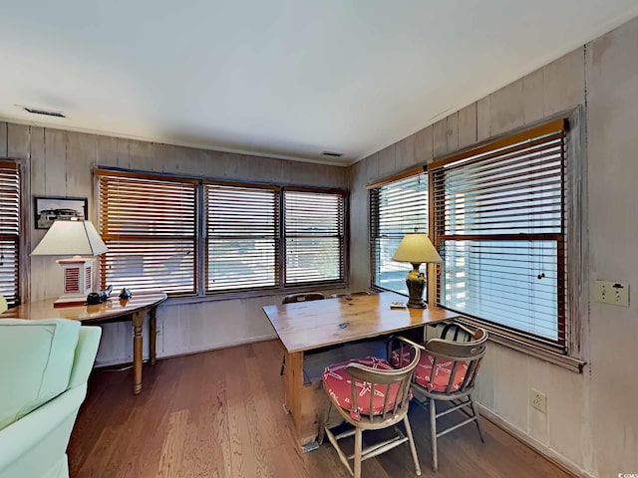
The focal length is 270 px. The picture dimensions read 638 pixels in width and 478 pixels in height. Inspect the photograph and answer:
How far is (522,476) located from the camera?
1.54 m

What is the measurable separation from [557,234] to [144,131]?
3.67m

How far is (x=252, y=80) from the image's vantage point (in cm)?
188

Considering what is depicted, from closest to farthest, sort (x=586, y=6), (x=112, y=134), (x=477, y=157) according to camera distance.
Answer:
1. (x=586, y=6)
2. (x=477, y=157)
3. (x=112, y=134)

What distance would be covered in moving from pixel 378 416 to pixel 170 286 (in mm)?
2661

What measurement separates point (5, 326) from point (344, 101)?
2420 millimetres

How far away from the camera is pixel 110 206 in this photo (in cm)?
285

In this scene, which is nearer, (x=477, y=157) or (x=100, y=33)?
(x=100, y=33)

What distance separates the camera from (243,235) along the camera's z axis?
3434 millimetres

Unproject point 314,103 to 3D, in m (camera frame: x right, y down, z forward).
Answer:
(-0.04, -1.13, 2.20)

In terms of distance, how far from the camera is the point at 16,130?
252 cm

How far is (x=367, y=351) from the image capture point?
2301 millimetres

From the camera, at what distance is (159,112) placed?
2.36m

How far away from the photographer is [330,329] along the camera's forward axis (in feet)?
5.94

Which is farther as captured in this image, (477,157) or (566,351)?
(477,157)

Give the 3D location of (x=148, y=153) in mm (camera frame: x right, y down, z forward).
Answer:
(-1908, -951, 2971)

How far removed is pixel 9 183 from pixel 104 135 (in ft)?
2.98

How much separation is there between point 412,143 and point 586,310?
1989mm

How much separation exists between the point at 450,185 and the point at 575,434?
187 centimetres

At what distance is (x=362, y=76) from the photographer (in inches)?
72.3

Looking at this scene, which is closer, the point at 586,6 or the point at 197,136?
the point at 586,6

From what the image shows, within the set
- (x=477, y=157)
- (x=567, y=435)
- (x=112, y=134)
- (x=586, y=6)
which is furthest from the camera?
(x=112, y=134)

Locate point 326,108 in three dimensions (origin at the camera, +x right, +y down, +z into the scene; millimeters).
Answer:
(64, -1130, 2295)
